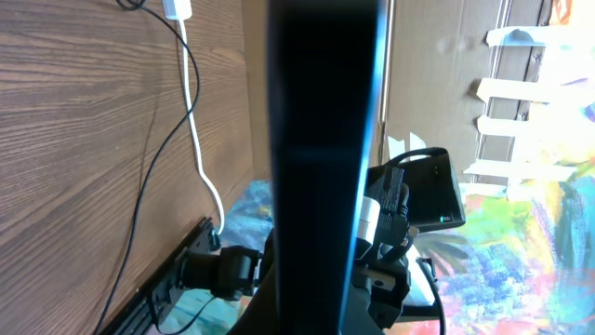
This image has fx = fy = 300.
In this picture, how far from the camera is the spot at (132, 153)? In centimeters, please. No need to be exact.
45 cm
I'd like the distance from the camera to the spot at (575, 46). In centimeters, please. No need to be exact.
82 cm
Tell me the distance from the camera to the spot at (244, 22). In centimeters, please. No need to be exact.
94 cm
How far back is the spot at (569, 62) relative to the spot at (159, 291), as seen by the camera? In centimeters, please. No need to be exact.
35 cm
